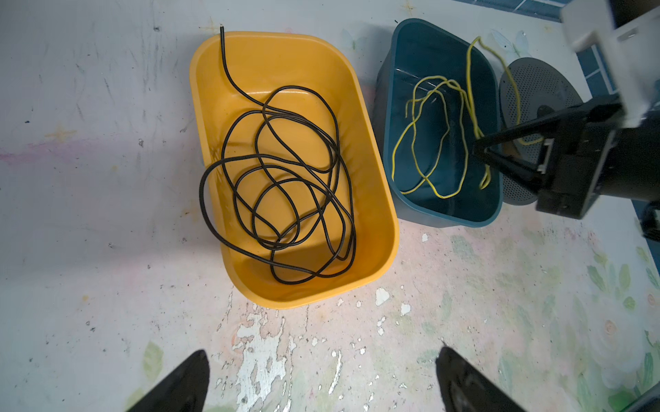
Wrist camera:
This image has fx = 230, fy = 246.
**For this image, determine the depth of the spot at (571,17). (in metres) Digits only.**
0.159

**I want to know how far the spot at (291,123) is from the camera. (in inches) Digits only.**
11.4

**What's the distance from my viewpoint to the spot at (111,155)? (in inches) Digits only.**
9.1

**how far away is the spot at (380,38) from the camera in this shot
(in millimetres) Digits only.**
365

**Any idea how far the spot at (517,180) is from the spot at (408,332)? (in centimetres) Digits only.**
19.3

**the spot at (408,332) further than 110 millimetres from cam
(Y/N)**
Y

